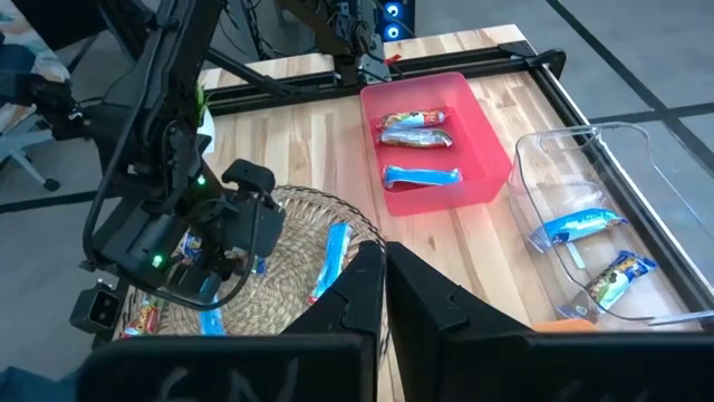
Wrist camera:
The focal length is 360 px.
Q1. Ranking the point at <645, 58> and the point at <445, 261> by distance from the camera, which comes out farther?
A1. The point at <645, 58>

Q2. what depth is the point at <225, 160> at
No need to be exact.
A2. 671 millimeters

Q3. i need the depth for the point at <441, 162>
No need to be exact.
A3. 603 millimeters

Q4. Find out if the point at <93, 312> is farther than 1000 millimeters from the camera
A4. No

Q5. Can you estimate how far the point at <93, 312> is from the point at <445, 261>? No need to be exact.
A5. 461 millimeters

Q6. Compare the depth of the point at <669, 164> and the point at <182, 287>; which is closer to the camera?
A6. The point at <182, 287>

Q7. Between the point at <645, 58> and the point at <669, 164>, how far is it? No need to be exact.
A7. 864 millimeters

